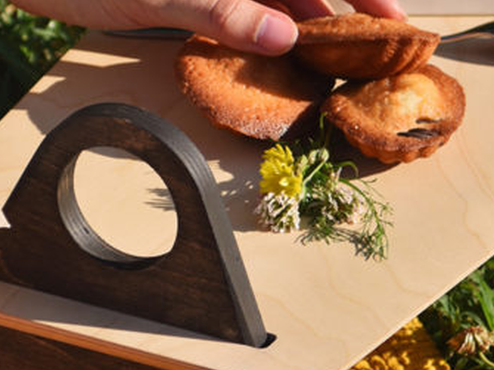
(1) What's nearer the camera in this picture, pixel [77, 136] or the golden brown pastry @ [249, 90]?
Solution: pixel [77, 136]
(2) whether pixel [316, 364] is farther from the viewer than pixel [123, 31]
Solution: No
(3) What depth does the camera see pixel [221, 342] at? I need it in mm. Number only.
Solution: 577
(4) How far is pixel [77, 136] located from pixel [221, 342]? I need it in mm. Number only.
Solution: 84
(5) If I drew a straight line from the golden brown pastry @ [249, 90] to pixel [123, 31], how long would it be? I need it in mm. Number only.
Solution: 86
